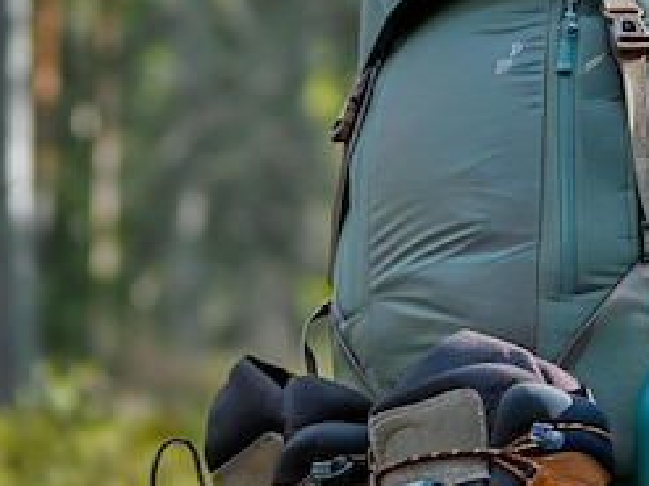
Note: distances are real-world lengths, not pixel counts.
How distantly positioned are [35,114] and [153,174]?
7165 millimetres

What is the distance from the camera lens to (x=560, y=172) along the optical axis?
3338mm

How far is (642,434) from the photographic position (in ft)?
9.90

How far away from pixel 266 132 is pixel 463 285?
24002 mm

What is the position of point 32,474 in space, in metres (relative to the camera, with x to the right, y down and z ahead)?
(-1.59, 1.26, 9.98)

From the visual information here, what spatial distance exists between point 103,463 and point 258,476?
23.9 feet

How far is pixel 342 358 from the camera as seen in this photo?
11.8 feet

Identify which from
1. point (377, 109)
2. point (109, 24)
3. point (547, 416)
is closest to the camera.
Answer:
point (547, 416)

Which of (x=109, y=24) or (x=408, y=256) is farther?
(x=109, y=24)

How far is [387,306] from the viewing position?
346 centimetres

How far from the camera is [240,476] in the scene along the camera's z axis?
3339 mm

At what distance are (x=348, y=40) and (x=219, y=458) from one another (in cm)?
2426

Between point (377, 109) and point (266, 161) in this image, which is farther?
point (266, 161)

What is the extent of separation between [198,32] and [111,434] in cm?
1607

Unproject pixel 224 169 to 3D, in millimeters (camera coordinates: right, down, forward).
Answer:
(-1452, -1067, 26924)

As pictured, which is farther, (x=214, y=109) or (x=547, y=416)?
(x=214, y=109)

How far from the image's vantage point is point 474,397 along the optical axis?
2942 millimetres

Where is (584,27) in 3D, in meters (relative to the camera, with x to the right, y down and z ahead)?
(0.47, -0.39, 3.41)

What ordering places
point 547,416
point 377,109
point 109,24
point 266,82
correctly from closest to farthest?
1. point 547,416
2. point 377,109
3. point 109,24
4. point 266,82

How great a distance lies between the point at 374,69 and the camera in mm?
3705

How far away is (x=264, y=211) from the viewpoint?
27.5 metres

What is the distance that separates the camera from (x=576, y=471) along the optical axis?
2933 mm

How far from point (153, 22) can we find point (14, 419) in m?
17.6
